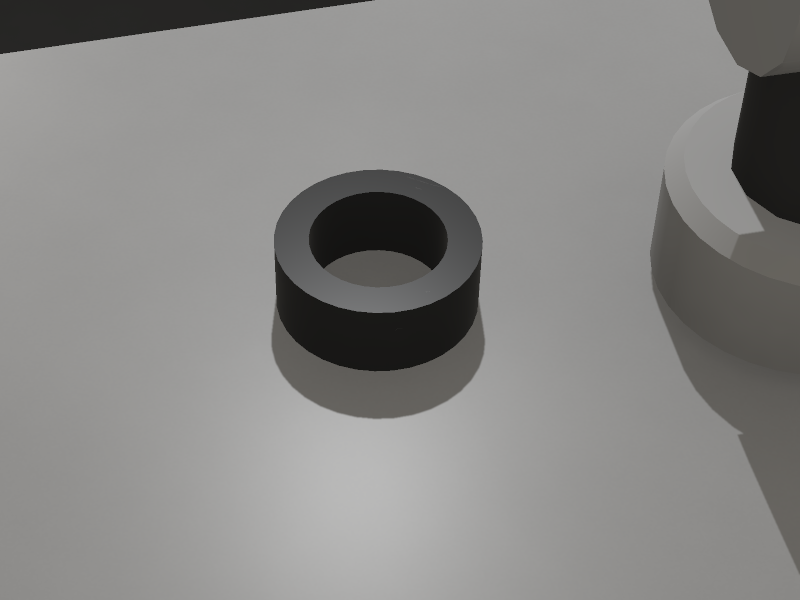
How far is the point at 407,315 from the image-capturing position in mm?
388

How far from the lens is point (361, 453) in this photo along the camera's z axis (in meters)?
0.38

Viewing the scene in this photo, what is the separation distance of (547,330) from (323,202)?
0.198 ft

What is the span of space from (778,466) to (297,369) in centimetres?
10.9

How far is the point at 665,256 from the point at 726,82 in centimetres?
9.1

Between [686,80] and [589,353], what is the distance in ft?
0.35

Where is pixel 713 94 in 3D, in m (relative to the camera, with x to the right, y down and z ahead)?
(0.085, -0.055, 0.473)

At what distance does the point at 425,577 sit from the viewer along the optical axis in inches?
14.17

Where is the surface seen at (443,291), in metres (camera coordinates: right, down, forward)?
(0.010, -0.002, 0.391)

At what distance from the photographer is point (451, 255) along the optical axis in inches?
15.73

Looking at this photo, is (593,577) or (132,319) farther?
(132,319)

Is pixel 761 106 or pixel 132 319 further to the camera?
pixel 132 319

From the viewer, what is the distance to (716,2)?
0.37m

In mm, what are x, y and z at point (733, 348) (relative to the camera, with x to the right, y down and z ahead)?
(76, 11, 399)

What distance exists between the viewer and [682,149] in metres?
0.40

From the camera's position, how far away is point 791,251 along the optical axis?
1.245ft

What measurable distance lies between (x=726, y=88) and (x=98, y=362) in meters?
0.19

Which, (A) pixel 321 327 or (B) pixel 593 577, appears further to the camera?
(A) pixel 321 327

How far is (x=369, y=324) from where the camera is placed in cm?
38.9

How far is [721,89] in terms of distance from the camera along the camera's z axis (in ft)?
1.56
